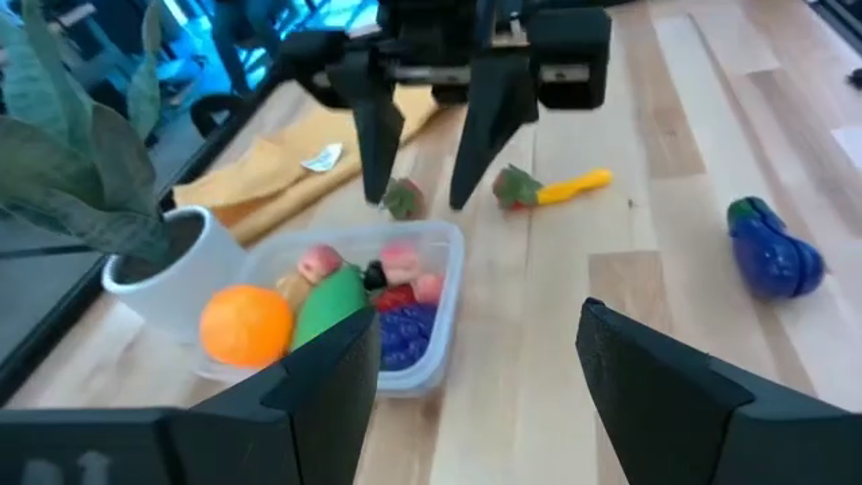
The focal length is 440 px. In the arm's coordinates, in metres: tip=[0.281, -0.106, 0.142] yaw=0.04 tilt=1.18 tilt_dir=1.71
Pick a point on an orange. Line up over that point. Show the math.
Orange: pixel (247, 317)
Spot straight below the gripper: below the picture
Gap right in the picture ≈ -0.150 m
Gap up in the picture ≈ 0.098 m
Picture right, in the arm's axes = (cos(yaw), sin(yaw)) = (cos(0.04), sin(0.04)) = (0.999, 0.040)
Picture up, in the arm's axes = (-sin(yaw), cos(yaw)) = (-0.040, 0.999)
Move = gap right × picture right + gap up × picture up = -0.150 × (0.999, 0.040) + 0.098 × (-0.040, 0.999) = (-0.154, 0.092) m
Target = tip + move = (0.281, -0.106) + (-0.154, 0.092) = (0.127, -0.014) m
Length of the move = √((-0.154)² + 0.092²) = 0.179 m
Lined up before moving (within 0.02 m)? 0.179 ≥ 0.02, so no
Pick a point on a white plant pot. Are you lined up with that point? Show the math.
White plant pot: pixel (169, 297)
Spot straight below the gripper: below the picture
Gap right in the picture ≈ -0.242 m
Gap up in the picture ≈ 0.147 m
Picture right, in the arm's axes = (cos(yaw), sin(yaw)) = (cos(0.04), sin(0.04)) = (0.999, 0.040)
Picture up, in the arm's axes = (-sin(yaw), cos(yaw)) = (-0.040, 0.999)
Move = gap right × picture right + gap up × picture up = -0.242 × (0.999, 0.040) + 0.147 × (-0.040, 0.999) = (-0.248, 0.137) m
Target = tip + move = (0.281, -0.106) + (-0.248, 0.137) = (0.033, 0.031) m
Length of the move = √((-0.248)² + 0.137²) = 0.283 m
Lined up (within 0.02 m)? 0.283 ≥ 0.02, so no
